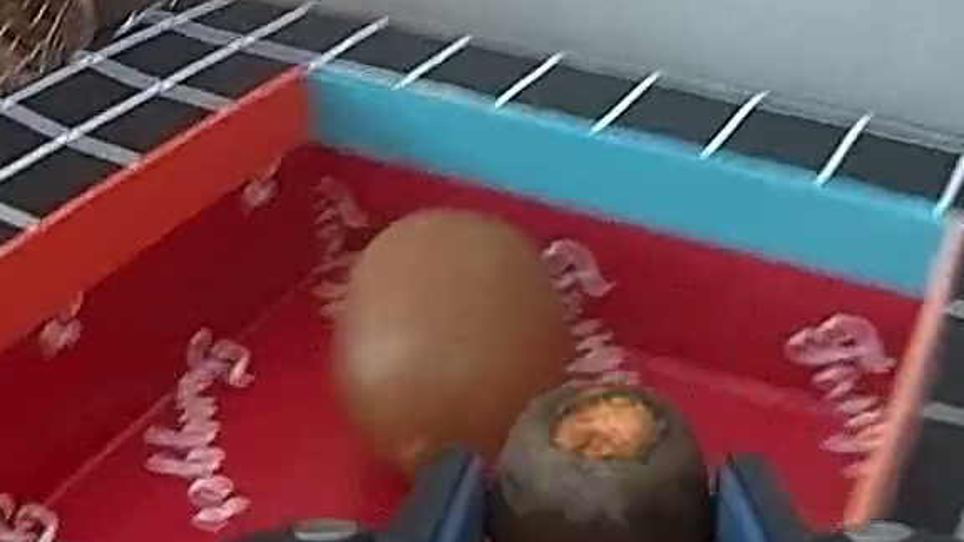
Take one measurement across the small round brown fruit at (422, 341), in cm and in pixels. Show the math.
Actual span ≈ 4.8 cm
Edges: (334, 365), (560, 304)
Apparent span = √((560 - 334)² + (365 - 304)²) = 234 px
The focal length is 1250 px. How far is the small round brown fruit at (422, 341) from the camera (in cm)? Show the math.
Distance = focal length · actual span / apparent span = 1250 · 4.8 / 234 = 25.6 cm
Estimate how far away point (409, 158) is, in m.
0.309
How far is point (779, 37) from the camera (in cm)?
47.9
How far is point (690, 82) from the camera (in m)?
0.454
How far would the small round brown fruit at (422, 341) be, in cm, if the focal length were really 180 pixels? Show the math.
Distance = focal length · actual span / apparent span = 180 · 4.8 / 234 = 3.7 cm
